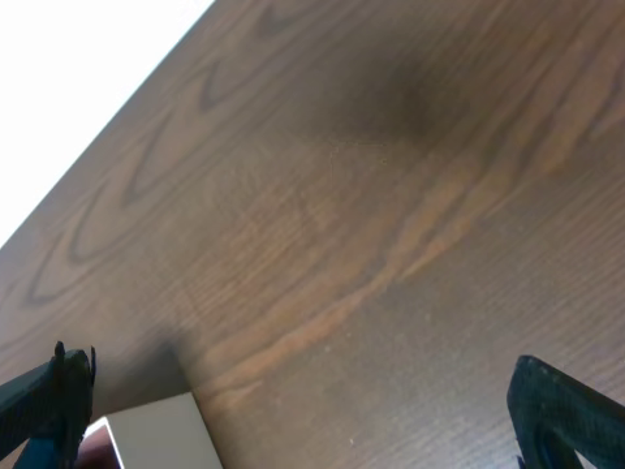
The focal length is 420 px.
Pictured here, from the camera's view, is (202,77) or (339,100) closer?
(339,100)

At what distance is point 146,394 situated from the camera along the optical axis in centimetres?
40.0

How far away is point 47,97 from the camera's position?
417 millimetres

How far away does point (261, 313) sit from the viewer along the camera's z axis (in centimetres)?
35.7

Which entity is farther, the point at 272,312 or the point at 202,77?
the point at 202,77

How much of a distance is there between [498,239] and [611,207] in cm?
6.5

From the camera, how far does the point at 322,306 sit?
333mm

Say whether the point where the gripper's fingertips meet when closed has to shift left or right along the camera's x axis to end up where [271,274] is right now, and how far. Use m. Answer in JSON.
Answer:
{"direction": "left", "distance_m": 0.032}

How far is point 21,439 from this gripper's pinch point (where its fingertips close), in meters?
0.05

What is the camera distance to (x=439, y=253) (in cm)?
29.9

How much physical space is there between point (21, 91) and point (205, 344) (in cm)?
30.3

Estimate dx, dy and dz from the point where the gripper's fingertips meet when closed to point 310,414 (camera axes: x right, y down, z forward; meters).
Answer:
(0.001, 0.104, 0.229)

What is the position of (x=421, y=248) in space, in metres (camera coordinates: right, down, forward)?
(0.078, 0.010, 0.305)

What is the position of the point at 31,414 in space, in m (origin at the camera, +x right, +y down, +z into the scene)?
(-0.051, 0.033, 0.075)

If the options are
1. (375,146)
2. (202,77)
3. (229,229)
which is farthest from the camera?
(202,77)

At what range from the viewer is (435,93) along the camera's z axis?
0.32m

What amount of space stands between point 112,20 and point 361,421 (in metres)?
0.42

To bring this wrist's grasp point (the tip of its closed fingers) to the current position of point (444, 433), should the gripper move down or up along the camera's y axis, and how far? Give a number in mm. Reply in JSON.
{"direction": "down", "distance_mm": 97}

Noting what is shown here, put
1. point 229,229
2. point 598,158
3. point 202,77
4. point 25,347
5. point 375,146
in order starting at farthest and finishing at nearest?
point 25,347 > point 202,77 > point 229,229 > point 375,146 > point 598,158

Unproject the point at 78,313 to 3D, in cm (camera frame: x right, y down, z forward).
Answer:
(-26.0, 8.8, 46.0)

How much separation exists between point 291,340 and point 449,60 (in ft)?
0.81

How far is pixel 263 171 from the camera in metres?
0.38

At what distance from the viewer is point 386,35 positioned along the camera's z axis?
0.34 m

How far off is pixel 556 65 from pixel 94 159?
0.47 meters

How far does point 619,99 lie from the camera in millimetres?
264

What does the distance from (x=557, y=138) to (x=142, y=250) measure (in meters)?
0.38

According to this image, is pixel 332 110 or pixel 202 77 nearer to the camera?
pixel 332 110
